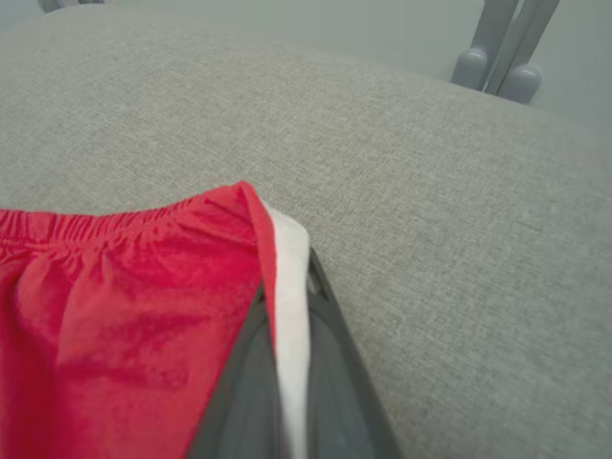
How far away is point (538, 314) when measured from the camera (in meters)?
0.123

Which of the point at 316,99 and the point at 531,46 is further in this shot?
the point at 531,46

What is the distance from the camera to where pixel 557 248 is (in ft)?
0.454

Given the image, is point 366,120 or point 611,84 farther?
point 611,84

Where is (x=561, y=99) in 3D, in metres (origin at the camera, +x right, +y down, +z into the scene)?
(0.336, -0.172, 0.426)

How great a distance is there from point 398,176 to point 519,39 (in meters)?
0.393

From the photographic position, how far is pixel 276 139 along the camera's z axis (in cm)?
18.1

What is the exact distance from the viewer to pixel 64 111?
0.212 m

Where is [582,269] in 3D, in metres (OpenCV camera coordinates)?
(0.112, 0.016, 0.133)

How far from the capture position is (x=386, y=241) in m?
0.142

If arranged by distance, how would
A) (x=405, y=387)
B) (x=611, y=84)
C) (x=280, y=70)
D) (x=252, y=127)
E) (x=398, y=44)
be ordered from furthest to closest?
(x=398, y=44)
(x=611, y=84)
(x=280, y=70)
(x=252, y=127)
(x=405, y=387)

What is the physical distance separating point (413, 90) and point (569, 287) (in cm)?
14.7

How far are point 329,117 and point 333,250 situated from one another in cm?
9.4

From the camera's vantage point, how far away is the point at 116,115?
0.204 metres

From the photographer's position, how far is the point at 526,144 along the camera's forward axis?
7.10 inches

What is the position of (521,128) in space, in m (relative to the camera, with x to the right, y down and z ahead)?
(0.126, -0.059, 0.190)

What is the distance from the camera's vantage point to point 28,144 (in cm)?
19.5

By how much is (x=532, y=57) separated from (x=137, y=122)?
477 mm

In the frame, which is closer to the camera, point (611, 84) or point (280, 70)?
point (280, 70)

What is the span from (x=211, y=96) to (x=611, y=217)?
229mm

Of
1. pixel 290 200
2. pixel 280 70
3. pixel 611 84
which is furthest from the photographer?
pixel 611 84

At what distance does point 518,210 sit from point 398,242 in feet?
0.195

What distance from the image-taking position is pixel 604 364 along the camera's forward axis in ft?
0.369
